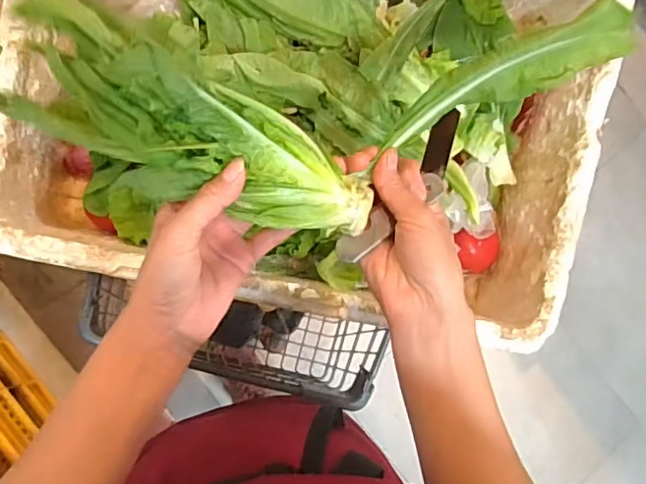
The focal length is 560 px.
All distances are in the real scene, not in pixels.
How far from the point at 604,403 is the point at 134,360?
1.520m

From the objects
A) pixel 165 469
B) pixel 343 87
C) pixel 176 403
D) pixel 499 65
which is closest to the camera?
pixel 499 65

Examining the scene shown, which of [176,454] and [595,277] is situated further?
[595,277]

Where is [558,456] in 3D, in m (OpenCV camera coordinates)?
(0.627, 0.571, 1.491)

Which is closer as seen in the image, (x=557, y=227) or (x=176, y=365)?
(x=176, y=365)

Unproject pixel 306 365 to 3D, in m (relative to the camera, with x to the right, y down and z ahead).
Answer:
(-0.028, 0.203, 0.907)

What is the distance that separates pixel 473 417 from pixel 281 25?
1.257 ft

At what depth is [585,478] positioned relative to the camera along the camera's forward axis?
1515 mm

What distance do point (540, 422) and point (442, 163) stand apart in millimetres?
1294

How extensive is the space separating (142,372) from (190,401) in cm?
99.8

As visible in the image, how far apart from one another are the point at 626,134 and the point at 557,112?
1.262m

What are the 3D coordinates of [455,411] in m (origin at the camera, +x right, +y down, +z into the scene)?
(0.085, 0.110, 0.360)

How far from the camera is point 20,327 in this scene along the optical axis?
1264 millimetres

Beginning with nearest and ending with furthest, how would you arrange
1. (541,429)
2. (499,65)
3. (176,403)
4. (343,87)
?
(499,65) → (343,87) → (176,403) → (541,429)

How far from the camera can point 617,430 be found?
60.21 inches

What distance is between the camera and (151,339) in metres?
0.323

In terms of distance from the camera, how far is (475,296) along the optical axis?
2.125 ft

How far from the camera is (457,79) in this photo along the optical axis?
0.374 m

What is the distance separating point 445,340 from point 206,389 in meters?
1.015

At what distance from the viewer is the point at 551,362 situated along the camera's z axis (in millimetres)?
1481

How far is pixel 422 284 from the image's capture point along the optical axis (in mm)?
353

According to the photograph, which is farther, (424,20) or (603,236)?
(603,236)

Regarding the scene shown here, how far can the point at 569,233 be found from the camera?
0.533 m
